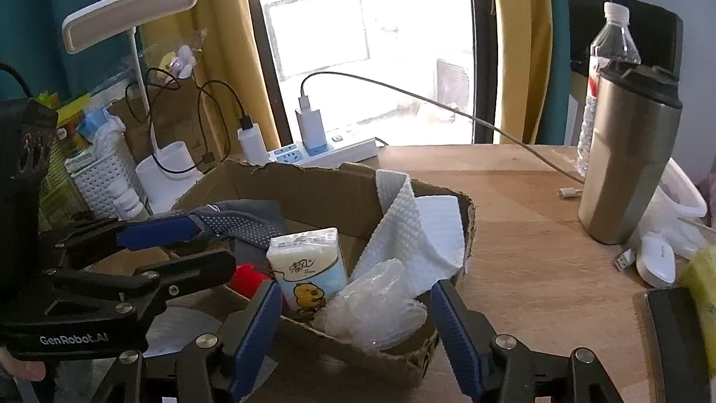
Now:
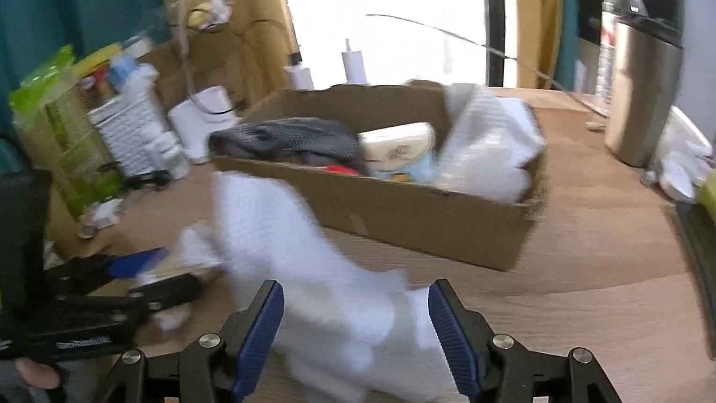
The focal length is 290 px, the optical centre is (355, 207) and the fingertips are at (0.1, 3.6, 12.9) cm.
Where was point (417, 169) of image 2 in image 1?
[325, 280]
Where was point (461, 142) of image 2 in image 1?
[375, 252]
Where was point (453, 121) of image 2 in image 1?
[381, 216]
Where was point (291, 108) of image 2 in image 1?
[237, 179]
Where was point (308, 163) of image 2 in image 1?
[236, 251]
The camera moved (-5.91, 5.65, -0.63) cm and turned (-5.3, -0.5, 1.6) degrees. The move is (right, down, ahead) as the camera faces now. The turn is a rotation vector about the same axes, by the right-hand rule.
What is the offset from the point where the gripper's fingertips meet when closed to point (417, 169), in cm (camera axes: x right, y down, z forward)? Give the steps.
In image 1: (325, 280)
Lens distortion: small
Without the rotation = (325, 280) rotated by (5.3, 0.5, -1.6) degrees = (330, 253)
Parallax in x = 330 - 417 = -87 px
Pixels from centre = 330 - 355 = -25 px
Depth = (focal length * move right - pixels from centre * move ahead) / parallax = (290 * (-5.91) - (-25) * (-0.63)) / (-87) = (-1713.9 - 15.75) / (-87) = -1729.65 / (-87) = 19.9 cm
Right of the camera = (x - centre x) * depth / focal length = (417 - 355) * 19.9 / 290 = 4.3 cm
Down from the camera = (y - centre y) * depth / focal length = (169 - 207) * 19.9 / 290 = -2.6 cm
From the fingertips = (right, down, depth) - fingertips = (4.3, -2.6, 19.9) - (0.1, 3.6, 12.9) = (4.2, -6.2, 7.0) cm
Between the fingers? no
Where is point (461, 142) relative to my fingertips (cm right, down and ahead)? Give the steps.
In image 1: (375, 252)
Lens distortion: too large to triangulate
Depth: about 19.8 cm
Right of the camera: about 7.8 cm
Down from the camera: about -4.8 cm
From the fingertips = (right, down, depth) - fingertips = (7.8, -4.8, 19.8) - (0.1, 3.6, 12.9) = (7.7, -8.4, 6.9) cm
Between the fingers? no
